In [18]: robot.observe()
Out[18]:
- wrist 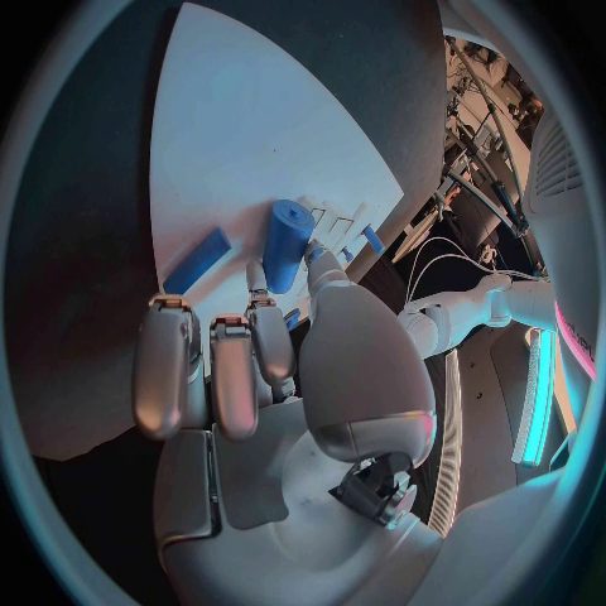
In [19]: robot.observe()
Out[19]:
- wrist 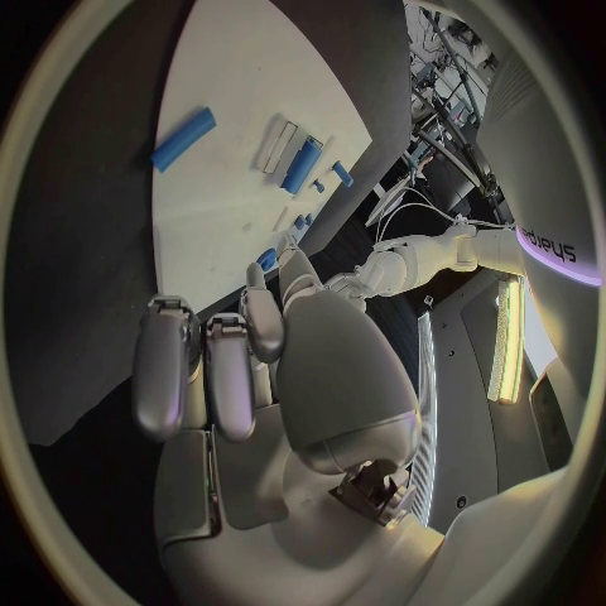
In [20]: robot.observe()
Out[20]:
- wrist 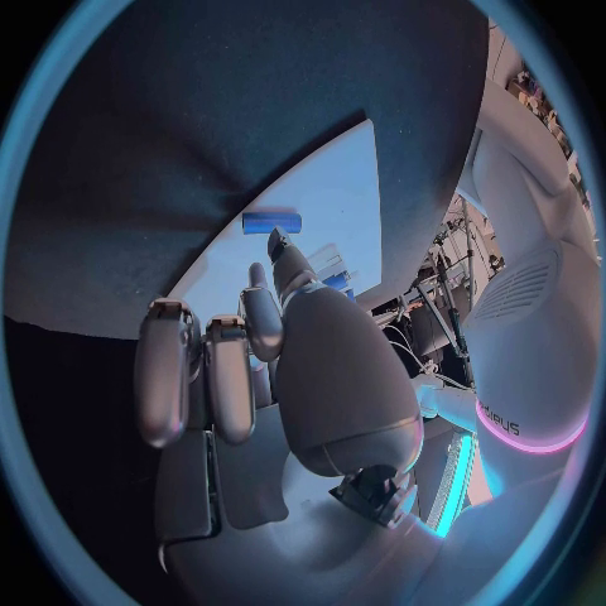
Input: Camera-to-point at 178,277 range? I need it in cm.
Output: approx. 16.0 cm
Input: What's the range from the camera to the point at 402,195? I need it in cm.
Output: approx. 16.1 cm
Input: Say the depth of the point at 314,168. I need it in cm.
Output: approx. 10.9 cm
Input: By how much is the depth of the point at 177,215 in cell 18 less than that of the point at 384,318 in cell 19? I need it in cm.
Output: 168.7 cm
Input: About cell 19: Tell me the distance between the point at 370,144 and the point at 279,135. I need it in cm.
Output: approx. 29.6 cm
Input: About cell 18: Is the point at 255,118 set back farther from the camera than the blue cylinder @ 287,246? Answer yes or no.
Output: no
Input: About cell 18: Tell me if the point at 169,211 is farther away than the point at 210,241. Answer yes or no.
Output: no
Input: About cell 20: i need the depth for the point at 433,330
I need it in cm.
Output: approx. 124.2 cm
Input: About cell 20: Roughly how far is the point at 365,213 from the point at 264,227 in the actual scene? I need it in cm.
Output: approx. 11.4 cm
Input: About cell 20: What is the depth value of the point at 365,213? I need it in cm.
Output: approx. 17.0 cm
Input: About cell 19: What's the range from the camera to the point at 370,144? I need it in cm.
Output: approx. 30.9 cm
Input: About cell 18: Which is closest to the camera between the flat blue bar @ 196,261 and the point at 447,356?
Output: the flat blue bar @ 196,261
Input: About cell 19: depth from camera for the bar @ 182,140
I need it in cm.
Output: approx. 8.0 cm
